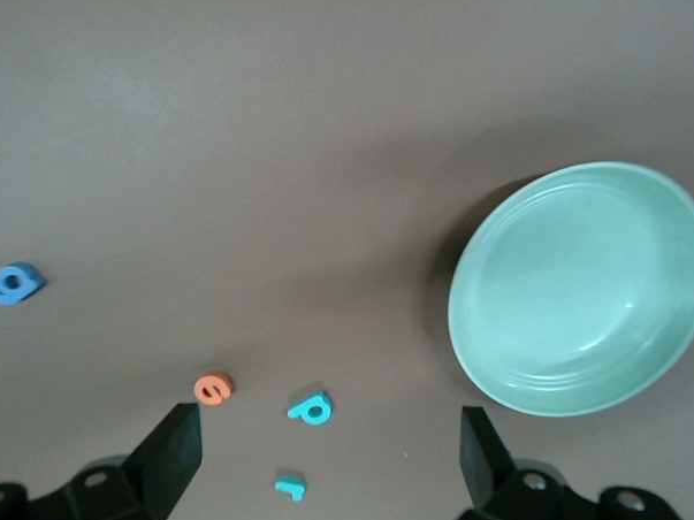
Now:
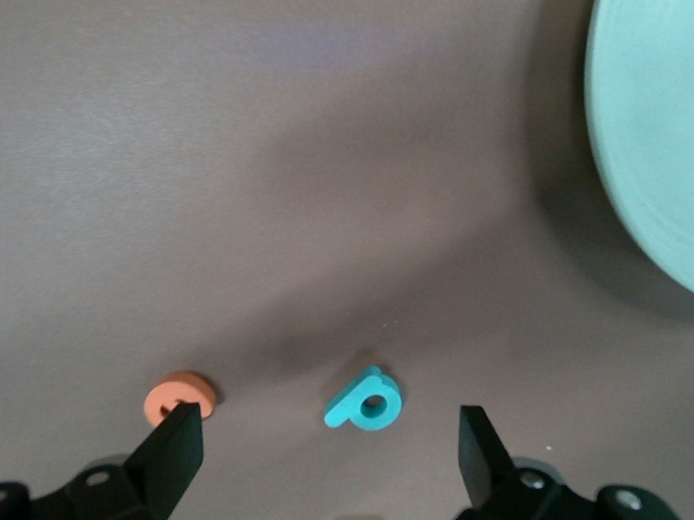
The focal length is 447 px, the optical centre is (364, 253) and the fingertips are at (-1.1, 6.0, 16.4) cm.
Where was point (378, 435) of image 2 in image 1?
[313, 427]
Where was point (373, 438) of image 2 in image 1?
[310, 429]
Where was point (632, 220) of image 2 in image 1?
[455, 345]
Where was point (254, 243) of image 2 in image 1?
[273, 314]
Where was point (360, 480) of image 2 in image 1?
[298, 450]
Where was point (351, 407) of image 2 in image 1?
[303, 410]
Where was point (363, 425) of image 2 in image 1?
[307, 420]
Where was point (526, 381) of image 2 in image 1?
[400, 416]
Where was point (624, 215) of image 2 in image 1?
[454, 346]
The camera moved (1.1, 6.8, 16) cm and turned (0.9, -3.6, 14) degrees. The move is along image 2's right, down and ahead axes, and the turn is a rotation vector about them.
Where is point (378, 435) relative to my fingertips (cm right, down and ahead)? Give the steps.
Match in image 1: (313, 427)
Lens distortion: small
Without the rotation = (313, 427) rotated by (-0.9, 3.6, -14) degrees = (385, 438)
Disparity in x = 385 − 378 = 7 px, too small to triangulate
Depth ≈ 20.5 cm
Right of the camera = (x − centre x) × depth ÷ focal length = (378 − 364) × 20.5 ÷ 447 = 0.6 cm
Down from the camera = (y − centre y) × depth ÷ focal length = (435 − 253) × 20.5 ÷ 447 = 8.3 cm
Offset = (right, down, depth) − fingertips = (0.6, 8.3, 20.5) − (-1.1, 6.0, 16.4) = (1.7, 2.3, 4.1) cm
Would the fingertips close on that exact spot? no
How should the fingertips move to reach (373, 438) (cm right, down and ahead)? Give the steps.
Match in image 1: (310, 429)
Lens distortion: small, but there's too little parallax to triangulate reliably
Depth ≈ 20.5 cm
Right of the camera = (x − centre x) × depth ÷ focal length = (373 − 364) × 20.5 ÷ 447 = 0.4 cm
Down from the camera = (y − centre y) × depth ÷ focal length = (438 − 253) × 20.5 ÷ 447 = 8.5 cm
Offset = (right, down, depth) − fingertips = (0.4, 8.5, 20.5) − (-1.1, 6.0, 16.4) = (1.5, 2.5, 4.1) cm
Would the fingertips close on that exact spot? no
